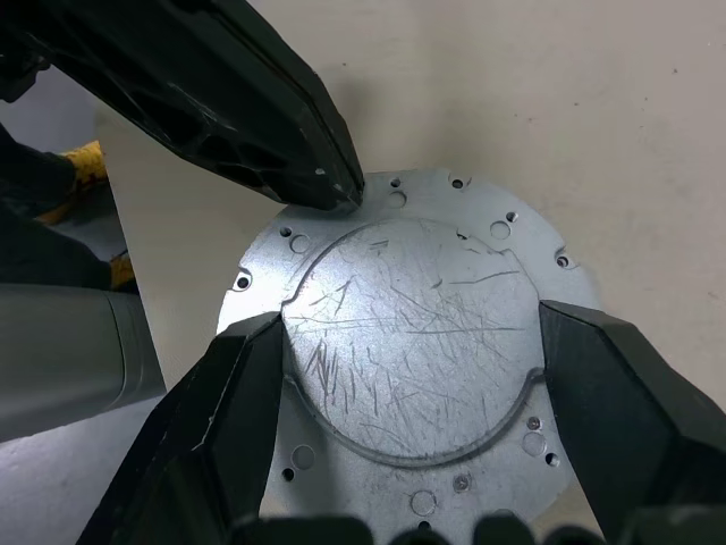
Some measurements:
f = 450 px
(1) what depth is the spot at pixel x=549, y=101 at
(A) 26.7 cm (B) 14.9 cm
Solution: (B) 14.9 cm
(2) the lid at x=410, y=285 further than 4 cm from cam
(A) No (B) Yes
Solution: (B) Yes
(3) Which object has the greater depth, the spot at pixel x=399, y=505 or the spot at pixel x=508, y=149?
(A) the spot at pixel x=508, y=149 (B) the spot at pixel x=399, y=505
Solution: (A) the spot at pixel x=508, y=149
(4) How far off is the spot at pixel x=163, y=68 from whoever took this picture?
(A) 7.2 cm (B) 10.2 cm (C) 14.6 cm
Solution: (A) 7.2 cm
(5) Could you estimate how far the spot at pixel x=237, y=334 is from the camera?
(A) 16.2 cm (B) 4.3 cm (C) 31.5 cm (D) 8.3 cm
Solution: (D) 8.3 cm
